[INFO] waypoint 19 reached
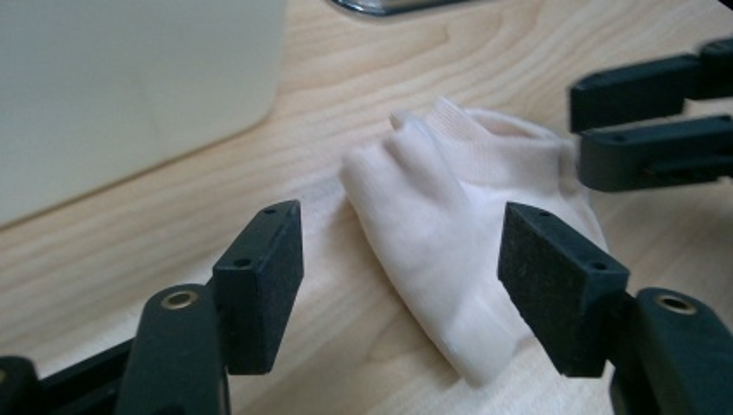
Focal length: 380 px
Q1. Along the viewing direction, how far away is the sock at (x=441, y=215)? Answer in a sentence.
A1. I'd say 11.3 cm.

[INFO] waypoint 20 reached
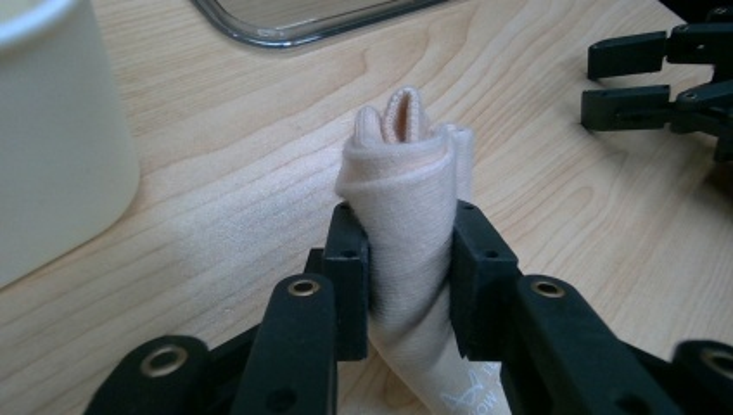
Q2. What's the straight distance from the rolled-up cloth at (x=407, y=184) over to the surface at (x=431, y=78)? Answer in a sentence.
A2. That's roughly 14.2 cm.

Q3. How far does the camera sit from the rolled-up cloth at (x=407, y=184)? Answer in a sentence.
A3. The camera is 8.1 cm from the rolled-up cloth at (x=407, y=184).

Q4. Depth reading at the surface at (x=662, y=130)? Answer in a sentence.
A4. The camera is 24.6 cm from the surface at (x=662, y=130).

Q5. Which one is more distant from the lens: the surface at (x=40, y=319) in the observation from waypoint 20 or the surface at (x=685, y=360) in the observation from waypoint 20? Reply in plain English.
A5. The surface at (x=40, y=319) in the observation from waypoint 20, by depth.

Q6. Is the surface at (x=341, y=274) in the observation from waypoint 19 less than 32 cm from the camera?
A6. Yes.

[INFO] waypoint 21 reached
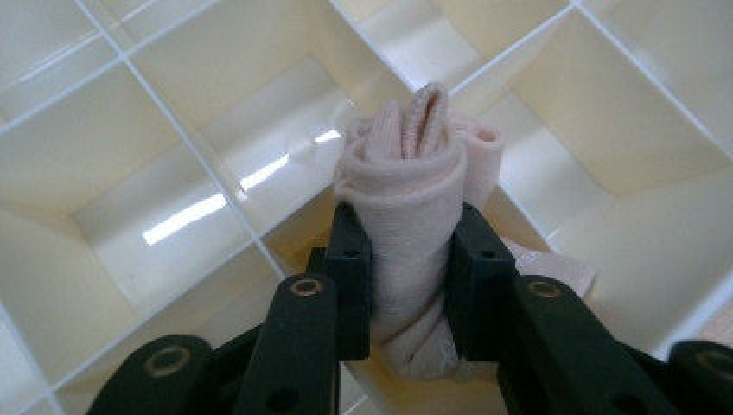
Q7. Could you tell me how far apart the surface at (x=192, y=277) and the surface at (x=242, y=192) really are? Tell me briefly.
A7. About 3.5 cm apart.

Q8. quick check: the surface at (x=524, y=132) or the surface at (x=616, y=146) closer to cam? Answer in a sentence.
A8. That would be the surface at (x=616, y=146).

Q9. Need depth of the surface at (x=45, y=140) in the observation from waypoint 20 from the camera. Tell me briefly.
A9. About 7.8 cm from the camera.

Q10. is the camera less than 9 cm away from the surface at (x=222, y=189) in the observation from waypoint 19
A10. No.

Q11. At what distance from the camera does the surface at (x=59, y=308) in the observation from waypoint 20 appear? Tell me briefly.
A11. Close to 10.8 cm.

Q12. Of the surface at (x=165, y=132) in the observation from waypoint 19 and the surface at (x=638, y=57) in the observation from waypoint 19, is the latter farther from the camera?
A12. Yes.

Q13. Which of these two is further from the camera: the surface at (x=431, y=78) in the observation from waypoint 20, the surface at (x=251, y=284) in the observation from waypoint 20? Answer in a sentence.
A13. The surface at (x=431, y=78) in the observation from waypoint 20 sits farther back.

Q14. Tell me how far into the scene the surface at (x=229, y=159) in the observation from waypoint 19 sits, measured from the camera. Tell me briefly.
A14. Depth: 14.5 cm.

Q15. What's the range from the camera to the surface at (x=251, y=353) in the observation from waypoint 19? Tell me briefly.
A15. 7.0 cm.

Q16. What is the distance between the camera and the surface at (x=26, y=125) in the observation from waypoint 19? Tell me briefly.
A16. About 9.0 cm.

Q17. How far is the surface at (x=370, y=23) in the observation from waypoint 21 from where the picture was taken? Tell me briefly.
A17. 15.9 cm.

